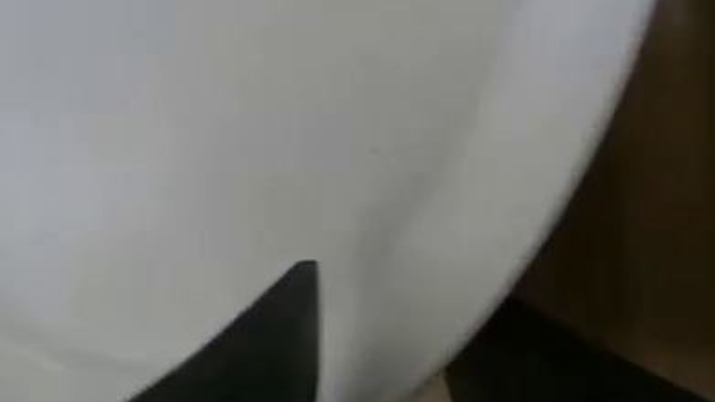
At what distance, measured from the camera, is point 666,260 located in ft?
0.354

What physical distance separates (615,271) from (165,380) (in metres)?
0.084

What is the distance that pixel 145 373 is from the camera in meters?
0.140

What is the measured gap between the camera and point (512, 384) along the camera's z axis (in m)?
0.074

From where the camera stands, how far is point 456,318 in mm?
89

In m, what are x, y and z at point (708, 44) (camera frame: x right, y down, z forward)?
(0.058, -0.026, 0.100)

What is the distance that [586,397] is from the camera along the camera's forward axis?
0.062 m

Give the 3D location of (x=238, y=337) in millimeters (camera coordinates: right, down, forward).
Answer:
(-15, 17, 75)

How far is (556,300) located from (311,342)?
0.056 m

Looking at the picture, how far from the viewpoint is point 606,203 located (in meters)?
0.111

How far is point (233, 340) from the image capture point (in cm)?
7.4

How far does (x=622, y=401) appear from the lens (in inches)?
2.42

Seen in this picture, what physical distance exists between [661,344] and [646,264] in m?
0.015

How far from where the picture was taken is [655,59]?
104mm

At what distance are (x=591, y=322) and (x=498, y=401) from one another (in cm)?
4.5

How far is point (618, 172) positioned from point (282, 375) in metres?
0.074

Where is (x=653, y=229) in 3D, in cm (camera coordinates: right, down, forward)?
(5.3, 0.5, 10.8)
